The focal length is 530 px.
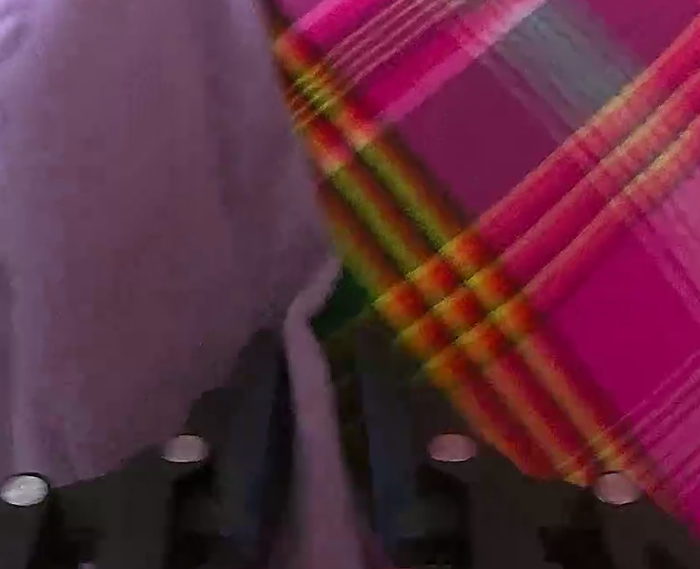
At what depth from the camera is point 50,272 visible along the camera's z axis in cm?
12.0

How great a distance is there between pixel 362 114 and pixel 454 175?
1.19 inches

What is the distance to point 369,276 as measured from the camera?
0.139 meters

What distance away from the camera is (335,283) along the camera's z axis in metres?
0.139

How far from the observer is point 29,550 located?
56 millimetres

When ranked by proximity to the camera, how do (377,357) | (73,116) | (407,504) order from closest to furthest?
(407,504) → (377,357) → (73,116)

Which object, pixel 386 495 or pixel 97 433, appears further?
pixel 97 433

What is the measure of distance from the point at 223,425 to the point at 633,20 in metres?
0.146

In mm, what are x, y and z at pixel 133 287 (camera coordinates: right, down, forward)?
(-52, 2, 122)

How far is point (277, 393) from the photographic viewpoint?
10.1 cm

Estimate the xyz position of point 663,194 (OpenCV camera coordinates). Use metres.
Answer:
(0.083, -0.021, 0.122)

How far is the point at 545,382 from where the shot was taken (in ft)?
0.423

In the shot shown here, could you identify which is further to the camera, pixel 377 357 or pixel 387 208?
pixel 387 208

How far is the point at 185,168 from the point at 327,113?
1.67 inches

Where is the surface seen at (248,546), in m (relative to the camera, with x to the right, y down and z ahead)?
(-0.014, 0.039, 0.071)

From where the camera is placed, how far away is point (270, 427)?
9.2cm

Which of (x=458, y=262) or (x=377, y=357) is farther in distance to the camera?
(x=458, y=262)

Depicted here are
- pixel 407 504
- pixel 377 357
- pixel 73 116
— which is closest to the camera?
pixel 407 504

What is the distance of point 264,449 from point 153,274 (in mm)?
58

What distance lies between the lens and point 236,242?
0.131 m

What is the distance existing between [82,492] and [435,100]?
12.3 centimetres

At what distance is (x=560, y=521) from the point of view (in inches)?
2.73
